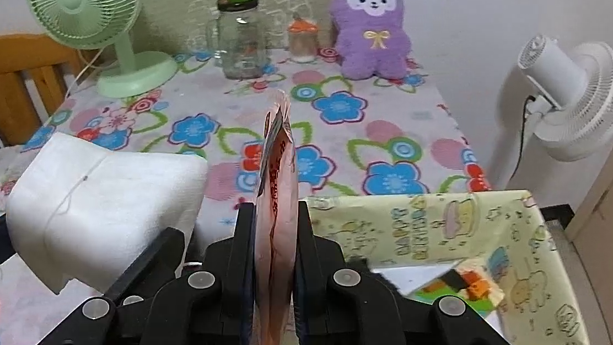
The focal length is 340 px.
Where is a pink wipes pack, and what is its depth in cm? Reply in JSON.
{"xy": [277, 190], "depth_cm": 10.0}
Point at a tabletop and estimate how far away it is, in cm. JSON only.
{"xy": [384, 135], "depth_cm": 44.2}
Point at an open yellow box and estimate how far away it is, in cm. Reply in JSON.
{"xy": [544, 245], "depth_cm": 17.5}
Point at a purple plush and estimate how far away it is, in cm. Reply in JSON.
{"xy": [373, 25], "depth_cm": 54.1}
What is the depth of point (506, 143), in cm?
80.4
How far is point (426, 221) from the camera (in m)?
0.232
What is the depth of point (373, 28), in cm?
54.2
